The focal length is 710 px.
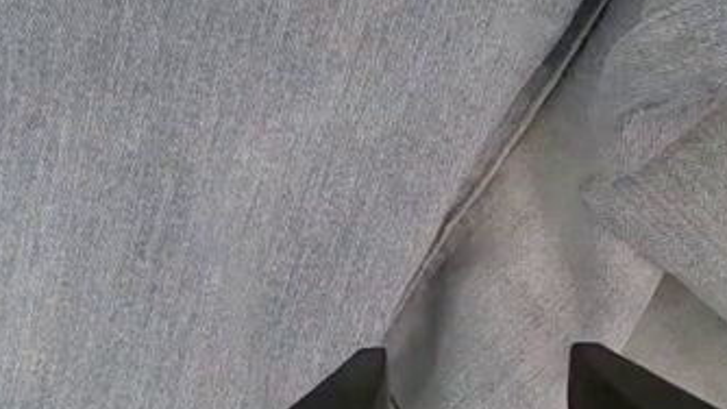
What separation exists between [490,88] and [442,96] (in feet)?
0.040

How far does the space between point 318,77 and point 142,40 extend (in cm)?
4.3

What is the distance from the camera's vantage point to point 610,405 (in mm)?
82

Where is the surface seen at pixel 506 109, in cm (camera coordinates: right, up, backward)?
(3.7, 2.4, -18.1)

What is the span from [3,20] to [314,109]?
0.075 meters

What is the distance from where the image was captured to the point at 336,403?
0.081m

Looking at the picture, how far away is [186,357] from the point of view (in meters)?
0.202

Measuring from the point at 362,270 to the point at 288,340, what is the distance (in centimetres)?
3.0

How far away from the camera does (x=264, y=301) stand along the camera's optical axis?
0.198 m

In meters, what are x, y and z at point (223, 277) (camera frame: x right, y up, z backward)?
(-0.039, -0.020, -0.196)

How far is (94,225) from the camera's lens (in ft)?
0.627

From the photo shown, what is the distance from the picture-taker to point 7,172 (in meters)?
0.185

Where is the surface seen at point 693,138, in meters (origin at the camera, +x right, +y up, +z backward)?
(0.083, 0.017, -0.175)

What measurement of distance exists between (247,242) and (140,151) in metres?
0.036

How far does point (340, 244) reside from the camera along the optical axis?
192mm

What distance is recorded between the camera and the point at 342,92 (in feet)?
0.590

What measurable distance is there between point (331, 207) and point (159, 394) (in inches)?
2.98

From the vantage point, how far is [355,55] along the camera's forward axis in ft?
0.581
